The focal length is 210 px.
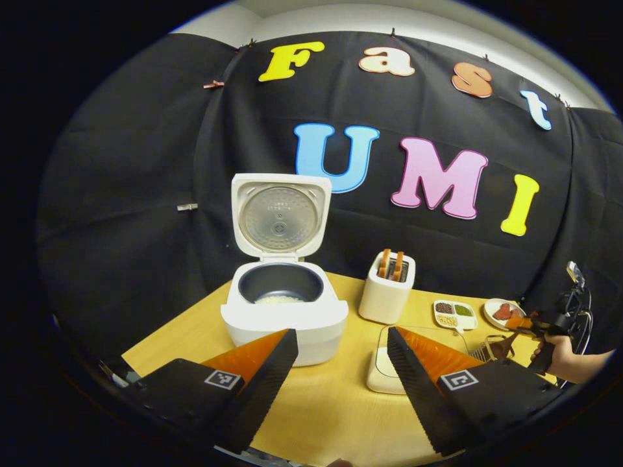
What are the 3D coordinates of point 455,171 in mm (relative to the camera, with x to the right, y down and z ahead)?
(514, -265, 592)

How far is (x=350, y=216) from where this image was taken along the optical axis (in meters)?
0.770

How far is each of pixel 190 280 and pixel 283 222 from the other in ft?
2.490

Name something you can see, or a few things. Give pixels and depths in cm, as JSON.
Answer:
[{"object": "lid-up rice cooker", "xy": [283, 305], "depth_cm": 32.8}]

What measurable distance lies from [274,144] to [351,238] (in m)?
0.550

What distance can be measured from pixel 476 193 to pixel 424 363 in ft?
2.555

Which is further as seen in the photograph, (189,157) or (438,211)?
(189,157)

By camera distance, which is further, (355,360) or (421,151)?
(421,151)

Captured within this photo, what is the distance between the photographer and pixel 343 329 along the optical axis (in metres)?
0.333

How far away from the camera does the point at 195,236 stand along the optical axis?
93.1 centimetres

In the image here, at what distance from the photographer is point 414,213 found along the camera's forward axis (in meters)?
0.688

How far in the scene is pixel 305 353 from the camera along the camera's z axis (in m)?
0.324

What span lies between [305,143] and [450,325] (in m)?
0.894

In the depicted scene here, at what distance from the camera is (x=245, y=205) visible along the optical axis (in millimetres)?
487

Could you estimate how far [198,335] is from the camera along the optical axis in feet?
1.378

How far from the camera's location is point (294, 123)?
747mm

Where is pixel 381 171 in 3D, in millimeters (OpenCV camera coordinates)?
(250, -260, 695)

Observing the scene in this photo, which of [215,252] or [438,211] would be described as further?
[215,252]
